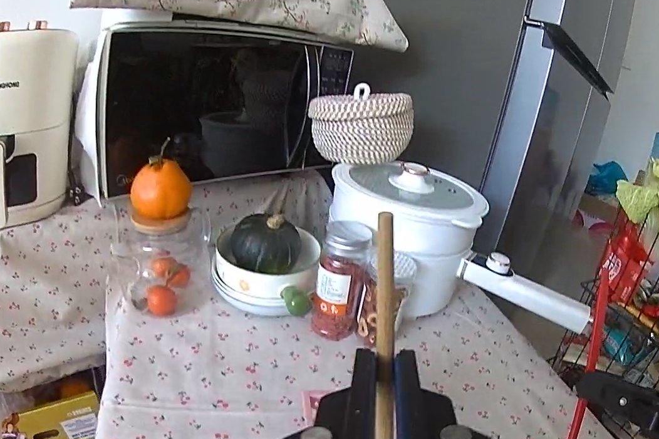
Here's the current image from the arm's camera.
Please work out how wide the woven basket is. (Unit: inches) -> 6.3
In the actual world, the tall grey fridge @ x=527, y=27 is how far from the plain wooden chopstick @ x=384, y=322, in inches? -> 27.9
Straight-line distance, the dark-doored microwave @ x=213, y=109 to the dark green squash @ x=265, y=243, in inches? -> 9.4
